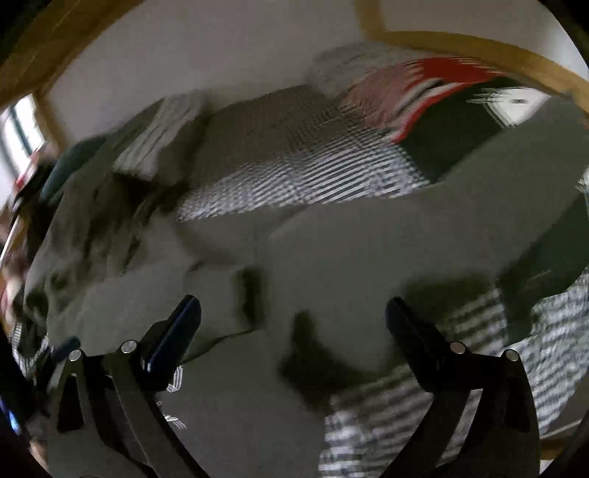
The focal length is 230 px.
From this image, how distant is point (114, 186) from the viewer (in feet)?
1.33

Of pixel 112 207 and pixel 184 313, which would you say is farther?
pixel 112 207

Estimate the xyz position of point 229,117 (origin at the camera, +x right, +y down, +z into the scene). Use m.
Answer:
(-0.263, -0.499, 0.806)

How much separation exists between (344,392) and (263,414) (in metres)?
0.06

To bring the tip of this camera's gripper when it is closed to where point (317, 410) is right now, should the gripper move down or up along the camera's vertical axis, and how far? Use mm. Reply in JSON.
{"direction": "down", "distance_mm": 83}

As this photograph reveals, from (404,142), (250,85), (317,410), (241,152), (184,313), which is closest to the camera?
(184,313)

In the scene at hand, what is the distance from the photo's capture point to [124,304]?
9.66 inches

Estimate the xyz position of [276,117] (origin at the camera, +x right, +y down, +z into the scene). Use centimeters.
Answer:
(-5.1, -36.9, 61.6)

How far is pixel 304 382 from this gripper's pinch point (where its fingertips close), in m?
0.07

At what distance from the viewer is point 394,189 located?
0.911 feet

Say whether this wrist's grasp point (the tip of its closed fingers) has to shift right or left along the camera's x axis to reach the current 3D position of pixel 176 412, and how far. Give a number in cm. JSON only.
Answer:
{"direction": "left", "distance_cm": 11.0}

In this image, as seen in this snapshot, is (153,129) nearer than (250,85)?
Yes

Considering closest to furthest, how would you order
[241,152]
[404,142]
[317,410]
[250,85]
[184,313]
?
[184,313]
[317,410]
[404,142]
[241,152]
[250,85]

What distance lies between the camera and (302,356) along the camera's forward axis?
0.15 meters

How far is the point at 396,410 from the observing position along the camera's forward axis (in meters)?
0.11

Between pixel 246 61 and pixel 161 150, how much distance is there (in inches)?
27.45

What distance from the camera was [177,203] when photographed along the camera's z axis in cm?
43.7

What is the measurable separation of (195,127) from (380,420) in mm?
962

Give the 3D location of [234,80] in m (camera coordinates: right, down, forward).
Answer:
(-0.295, -0.793, 0.898)

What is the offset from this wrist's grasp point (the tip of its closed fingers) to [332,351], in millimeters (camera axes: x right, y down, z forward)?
(27, 43, 17)

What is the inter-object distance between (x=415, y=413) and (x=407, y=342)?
84 mm

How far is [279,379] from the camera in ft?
0.48

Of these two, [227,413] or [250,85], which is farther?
[250,85]

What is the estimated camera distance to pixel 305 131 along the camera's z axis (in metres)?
0.48

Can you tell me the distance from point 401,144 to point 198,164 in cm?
48.9

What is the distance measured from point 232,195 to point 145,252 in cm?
18.5

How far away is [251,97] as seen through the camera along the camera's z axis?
0.97 m
